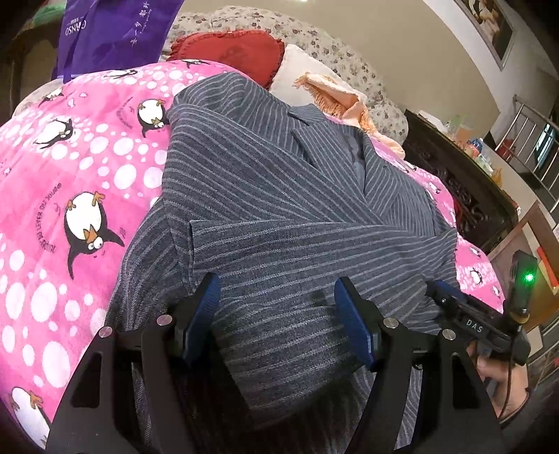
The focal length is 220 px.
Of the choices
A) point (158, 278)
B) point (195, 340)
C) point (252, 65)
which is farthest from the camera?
point (252, 65)

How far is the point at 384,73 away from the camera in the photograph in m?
0.931

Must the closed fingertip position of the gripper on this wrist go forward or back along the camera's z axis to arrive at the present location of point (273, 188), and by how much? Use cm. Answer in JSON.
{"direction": "forward", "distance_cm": 4.1}

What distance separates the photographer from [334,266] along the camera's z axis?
15.2 cm

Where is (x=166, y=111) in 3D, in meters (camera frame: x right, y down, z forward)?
(-0.117, -0.124, 0.183)

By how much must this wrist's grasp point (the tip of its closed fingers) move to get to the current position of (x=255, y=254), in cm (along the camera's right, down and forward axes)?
(-1.2, -1.9, -0.3)

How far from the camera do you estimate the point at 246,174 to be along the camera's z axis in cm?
16.2

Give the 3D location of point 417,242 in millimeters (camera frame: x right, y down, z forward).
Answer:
(172, 17, 222)

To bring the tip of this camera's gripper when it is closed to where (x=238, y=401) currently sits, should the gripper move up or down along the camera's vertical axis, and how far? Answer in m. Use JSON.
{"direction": "down", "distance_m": 0.047}

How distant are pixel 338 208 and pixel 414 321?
0.441 feet

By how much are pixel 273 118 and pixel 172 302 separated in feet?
0.708

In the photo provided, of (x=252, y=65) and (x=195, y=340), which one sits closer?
(x=195, y=340)

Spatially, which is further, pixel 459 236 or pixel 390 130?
pixel 390 130

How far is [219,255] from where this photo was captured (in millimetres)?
115

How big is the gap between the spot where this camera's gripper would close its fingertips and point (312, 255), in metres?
0.034

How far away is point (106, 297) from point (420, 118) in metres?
1.565

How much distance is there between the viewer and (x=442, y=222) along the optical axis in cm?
29.2

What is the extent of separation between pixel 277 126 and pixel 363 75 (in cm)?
88.5

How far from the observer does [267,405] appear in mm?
75

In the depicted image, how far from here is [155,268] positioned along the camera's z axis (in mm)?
100

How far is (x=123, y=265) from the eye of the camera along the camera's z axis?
0.093 metres

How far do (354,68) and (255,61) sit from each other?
1.533 feet

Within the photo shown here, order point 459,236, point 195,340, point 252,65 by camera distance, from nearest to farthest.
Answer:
point 195,340, point 459,236, point 252,65

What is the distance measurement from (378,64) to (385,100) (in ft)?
1.060

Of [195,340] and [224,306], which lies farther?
[224,306]

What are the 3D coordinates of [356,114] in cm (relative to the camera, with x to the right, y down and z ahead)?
(28.3, -40.2, 64.3)

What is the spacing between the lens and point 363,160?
0.908 feet
